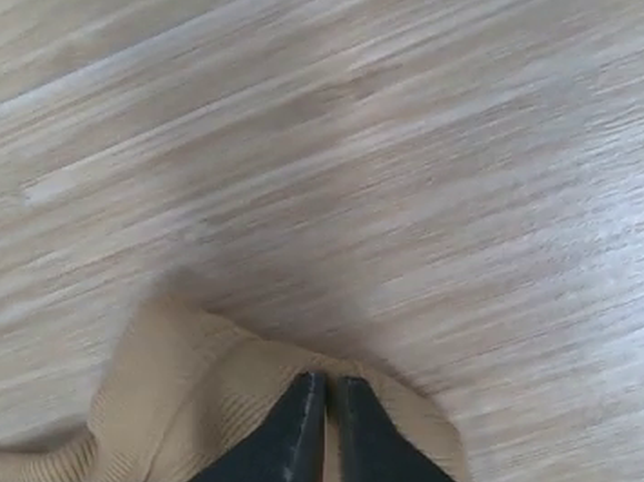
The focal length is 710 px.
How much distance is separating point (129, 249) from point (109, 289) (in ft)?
0.036

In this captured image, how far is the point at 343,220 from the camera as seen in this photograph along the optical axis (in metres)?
0.157

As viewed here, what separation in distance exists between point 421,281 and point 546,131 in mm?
41

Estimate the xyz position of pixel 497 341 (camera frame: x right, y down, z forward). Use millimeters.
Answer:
(39, 23, 157)

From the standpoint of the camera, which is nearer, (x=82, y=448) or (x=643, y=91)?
(x=643, y=91)

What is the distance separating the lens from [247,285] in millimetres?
162

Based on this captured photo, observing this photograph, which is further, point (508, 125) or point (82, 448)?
point (82, 448)

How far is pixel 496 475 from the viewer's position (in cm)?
16.3

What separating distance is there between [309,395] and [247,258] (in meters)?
0.045

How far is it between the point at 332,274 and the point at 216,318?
0.028m

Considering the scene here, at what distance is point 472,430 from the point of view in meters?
0.161

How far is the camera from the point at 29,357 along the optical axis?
173mm

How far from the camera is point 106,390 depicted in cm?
16.1

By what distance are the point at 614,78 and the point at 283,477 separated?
0.347ft

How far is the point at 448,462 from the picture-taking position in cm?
15.6

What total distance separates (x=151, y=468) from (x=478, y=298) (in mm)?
81

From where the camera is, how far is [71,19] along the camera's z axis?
6.17 inches

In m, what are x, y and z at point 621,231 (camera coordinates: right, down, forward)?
(0.063, -0.002, 0.149)

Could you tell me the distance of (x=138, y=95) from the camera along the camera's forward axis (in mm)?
158

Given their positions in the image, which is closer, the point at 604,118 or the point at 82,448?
the point at 604,118

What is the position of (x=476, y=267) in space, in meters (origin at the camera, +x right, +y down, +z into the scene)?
(0.034, 0.006, 0.155)
